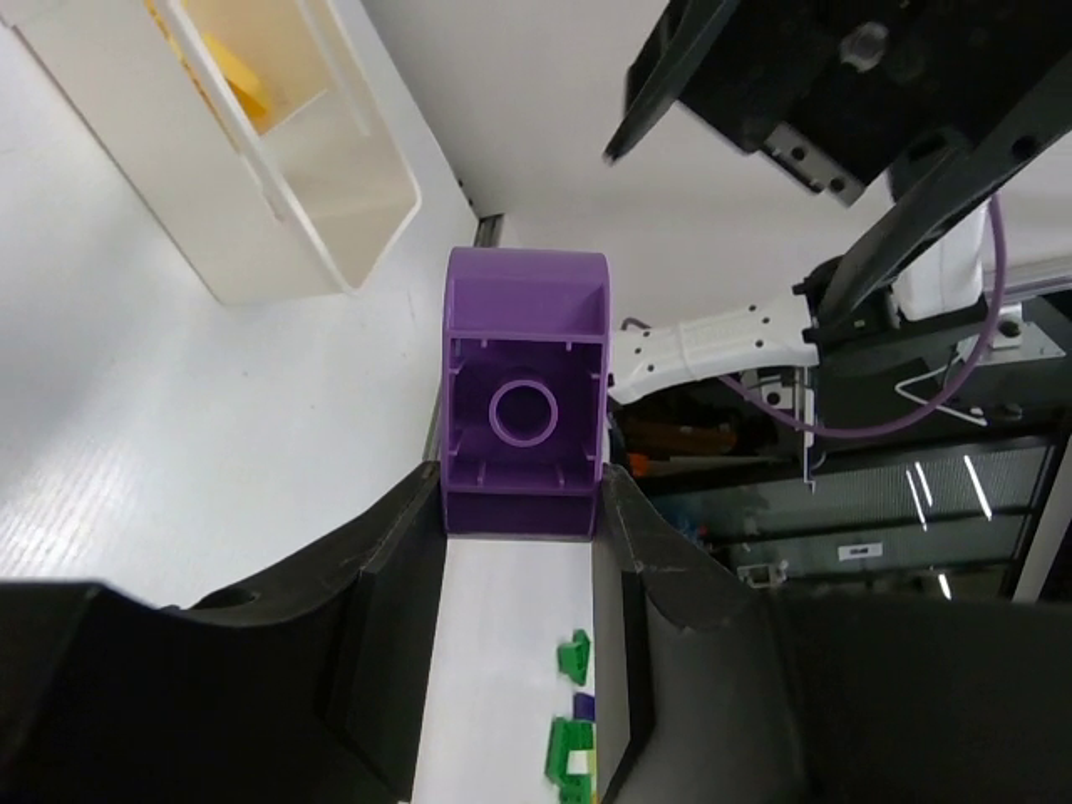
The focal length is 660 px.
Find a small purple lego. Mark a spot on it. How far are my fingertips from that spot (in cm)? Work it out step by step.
Where the fingertips would meet: pixel (509, 481), depth ≈ 14.9 cm
Small purple lego: pixel (526, 314), depth ≈ 12.8 cm
Ahead = object depth − fingertip depth = 12.8 − 14.9 = -2.1 cm
Right of the fingertips ≈ 0.4 cm
Down from the fingertips ≈ -3.5 cm
Distance = √(ahead² + right² + down²) = √((-2.1)² + 0.4² + (-3.5)²) = 4.1 cm
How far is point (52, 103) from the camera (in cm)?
31.8
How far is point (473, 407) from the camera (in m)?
0.135
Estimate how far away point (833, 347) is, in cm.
55.7
